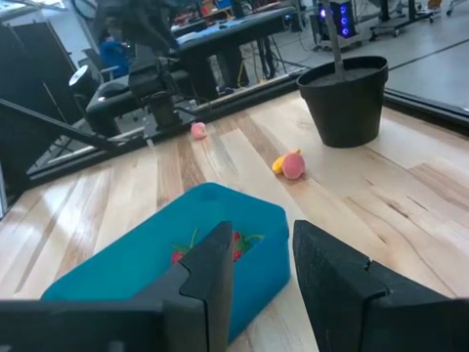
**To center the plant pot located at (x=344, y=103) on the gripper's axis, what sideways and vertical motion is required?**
5.2 inches to the right; 0.1 inches up.

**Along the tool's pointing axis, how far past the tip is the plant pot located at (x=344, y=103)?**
12.6 inches.

